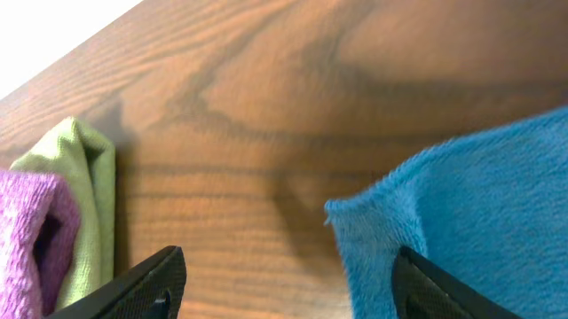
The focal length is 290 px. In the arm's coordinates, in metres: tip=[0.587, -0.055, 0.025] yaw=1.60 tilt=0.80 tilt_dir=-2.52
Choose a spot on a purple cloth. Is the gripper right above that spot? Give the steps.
Purple cloth: at (38, 206)
Going straight down, the gripper lands at: (318, 251)
Gap right in the image ≈ -0.136 m
Gap up in the image ≈ 0.018 m
Image right, in the arm's axes = (cos(yaw), sin(yaw)) = (cos(1.60), sin(1.60)) = (-0.029, 1.000)
Image up, in the arm's axes = (-sin(yaw), cos(yaw)) = (-1.000, -0.029)
Move = gap right × image right + gap up × image up = -0.136 × (-0.029, 1.000) + 0.018 × (-1.000, -0.029) = (-0.014, -0.137) m
New position = tip + move = (0.587, -0.055) + (-0.014, -0.137) = (0.573, -0.192) m
Distance to move = √((-0.014)² + (-0.137)²) = 0.138 m
Lined up (within 0.02 m)? 0.138 ≥ 0.02, so no
